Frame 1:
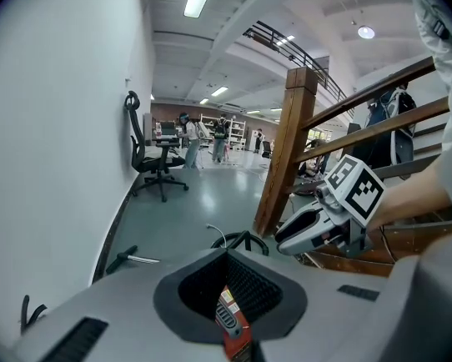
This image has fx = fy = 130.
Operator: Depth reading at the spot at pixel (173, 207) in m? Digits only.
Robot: 1.25
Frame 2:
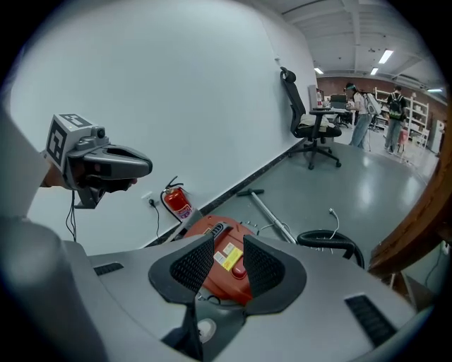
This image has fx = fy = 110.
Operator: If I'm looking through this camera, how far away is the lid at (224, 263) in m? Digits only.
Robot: 0.23
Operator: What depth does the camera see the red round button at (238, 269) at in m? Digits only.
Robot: 0.21
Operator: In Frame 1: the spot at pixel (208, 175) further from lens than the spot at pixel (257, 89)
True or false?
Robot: False
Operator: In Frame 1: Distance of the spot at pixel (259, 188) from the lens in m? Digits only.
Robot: 2.09
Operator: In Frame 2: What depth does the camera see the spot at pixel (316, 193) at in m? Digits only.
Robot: 0.77
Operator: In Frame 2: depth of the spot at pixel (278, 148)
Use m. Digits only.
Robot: 1.27
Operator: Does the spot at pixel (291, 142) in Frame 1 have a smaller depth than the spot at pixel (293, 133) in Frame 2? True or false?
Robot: True
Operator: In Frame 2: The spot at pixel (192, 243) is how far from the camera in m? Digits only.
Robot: 0.08
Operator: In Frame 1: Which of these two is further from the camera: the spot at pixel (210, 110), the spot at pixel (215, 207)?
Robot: spot at pixel (210, 110)
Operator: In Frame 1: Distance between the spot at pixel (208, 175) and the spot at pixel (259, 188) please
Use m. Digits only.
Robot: 0.94
